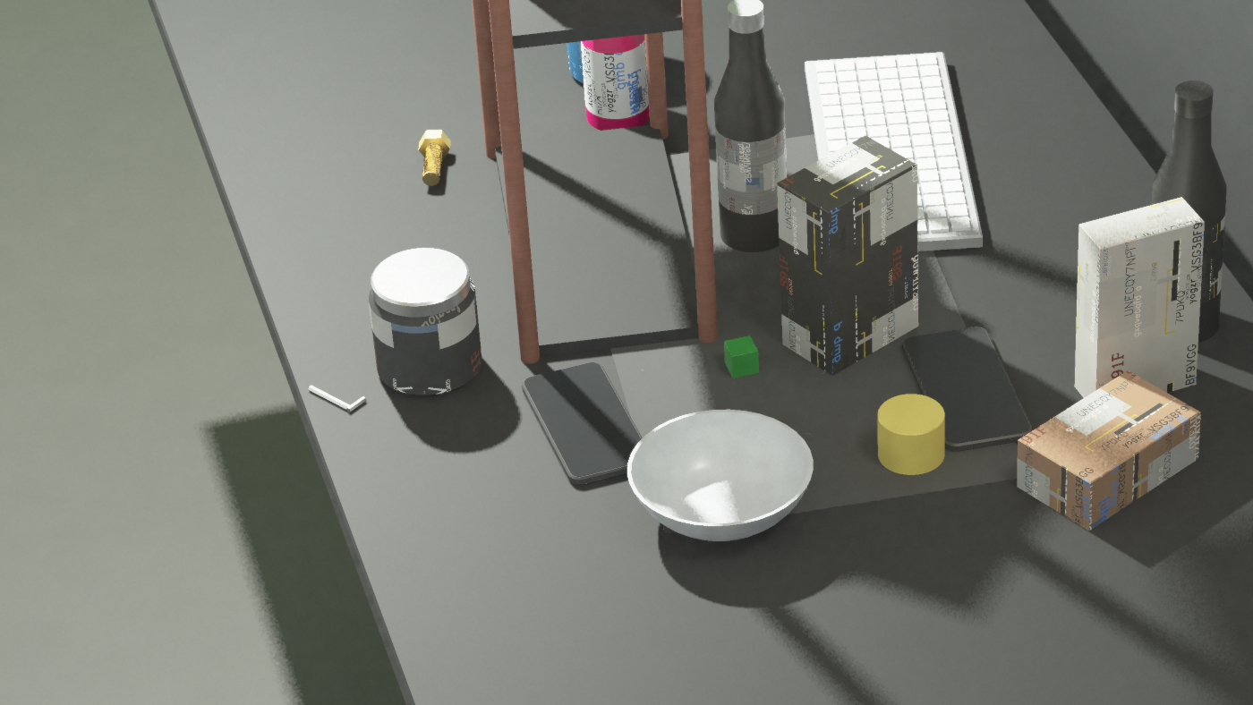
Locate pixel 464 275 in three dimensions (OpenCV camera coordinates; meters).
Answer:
(-0.134, -0.064, 2.939)

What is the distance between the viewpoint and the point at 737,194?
3.08m

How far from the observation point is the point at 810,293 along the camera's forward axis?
115.42 inches

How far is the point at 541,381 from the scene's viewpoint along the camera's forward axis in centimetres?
296.2

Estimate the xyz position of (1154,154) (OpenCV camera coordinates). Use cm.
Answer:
(52.0, -19.5, 351.5)

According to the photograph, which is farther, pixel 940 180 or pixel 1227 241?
pixel 1227 241

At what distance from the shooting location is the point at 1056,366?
2.96 metres

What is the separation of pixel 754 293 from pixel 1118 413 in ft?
1.24

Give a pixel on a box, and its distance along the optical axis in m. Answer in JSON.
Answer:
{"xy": [848, 254], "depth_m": 2.902}

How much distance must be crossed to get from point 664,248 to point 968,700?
61.8 cm

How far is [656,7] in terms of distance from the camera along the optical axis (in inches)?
111.67

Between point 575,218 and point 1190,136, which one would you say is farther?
point 575,218

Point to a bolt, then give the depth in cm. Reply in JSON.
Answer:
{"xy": [433, 155], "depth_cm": 322.4}

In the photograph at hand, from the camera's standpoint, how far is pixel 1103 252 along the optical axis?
9.211ft

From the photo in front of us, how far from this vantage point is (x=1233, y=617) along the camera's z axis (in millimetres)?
2695

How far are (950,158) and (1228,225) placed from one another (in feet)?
1.12

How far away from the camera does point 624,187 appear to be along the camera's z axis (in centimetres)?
317.8

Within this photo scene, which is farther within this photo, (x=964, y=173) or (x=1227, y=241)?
(x=1227, y=241)

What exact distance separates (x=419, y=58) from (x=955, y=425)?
0.77m
